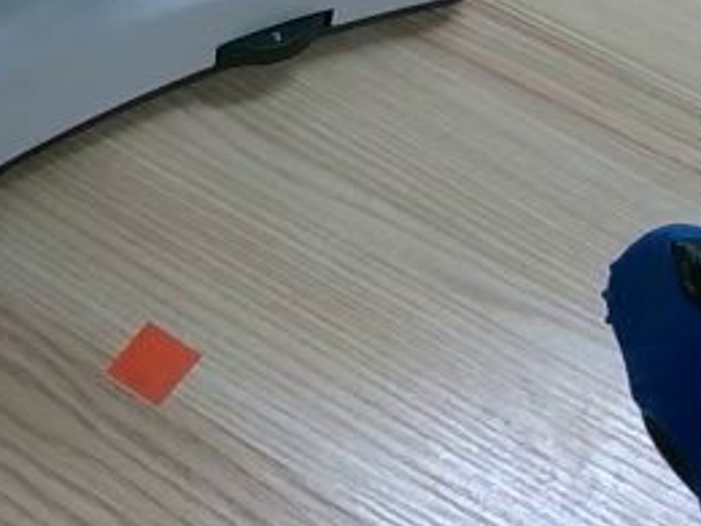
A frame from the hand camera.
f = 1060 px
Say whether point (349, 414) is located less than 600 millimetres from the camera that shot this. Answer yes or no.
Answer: yes
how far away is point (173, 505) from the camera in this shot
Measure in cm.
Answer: 28.3 centimetres
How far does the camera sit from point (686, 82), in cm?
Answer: 38.3 centimetres
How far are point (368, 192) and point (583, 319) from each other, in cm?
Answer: 7.8 centimetres
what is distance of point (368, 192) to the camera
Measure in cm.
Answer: 34.1 centimetres
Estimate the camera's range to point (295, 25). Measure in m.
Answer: 0.343 metres
